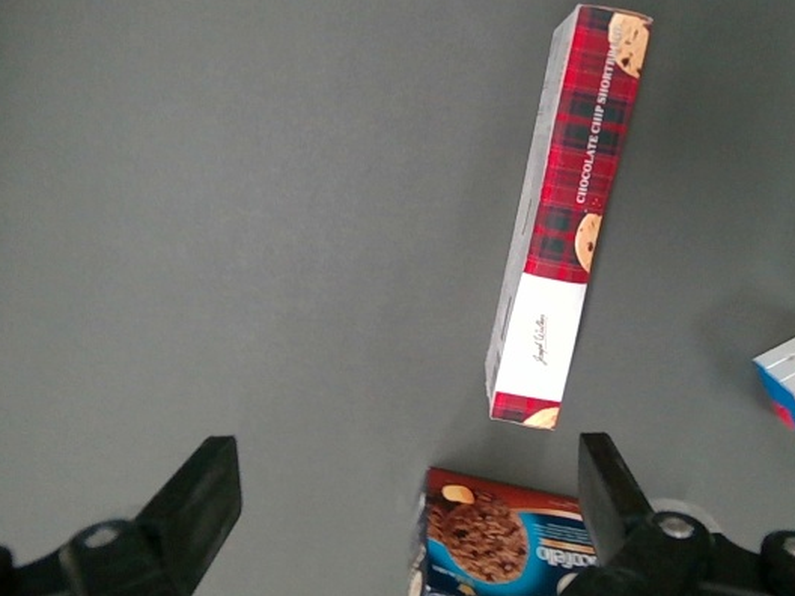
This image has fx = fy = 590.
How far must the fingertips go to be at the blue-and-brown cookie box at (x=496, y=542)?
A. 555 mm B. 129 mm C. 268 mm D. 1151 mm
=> C
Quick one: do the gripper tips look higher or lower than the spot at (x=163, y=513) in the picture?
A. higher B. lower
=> A
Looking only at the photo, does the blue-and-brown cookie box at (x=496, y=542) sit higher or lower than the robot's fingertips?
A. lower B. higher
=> A
